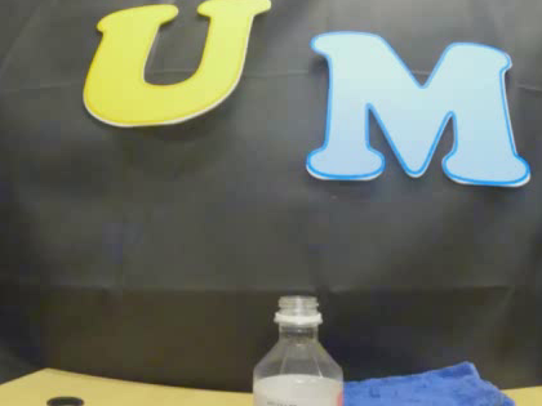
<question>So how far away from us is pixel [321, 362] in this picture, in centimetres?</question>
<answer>26.6 centimetres</answer>
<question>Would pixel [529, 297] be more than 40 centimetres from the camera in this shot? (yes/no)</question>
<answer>Yes</answer>
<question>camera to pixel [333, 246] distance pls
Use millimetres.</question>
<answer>642 millimetres</answer>
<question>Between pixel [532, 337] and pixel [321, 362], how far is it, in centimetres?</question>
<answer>55.1 centimetres</answer>
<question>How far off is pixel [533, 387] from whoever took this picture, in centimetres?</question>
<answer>56.4 centimetres</answer>
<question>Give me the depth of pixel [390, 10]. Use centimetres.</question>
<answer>74.0 centimetres</answer>
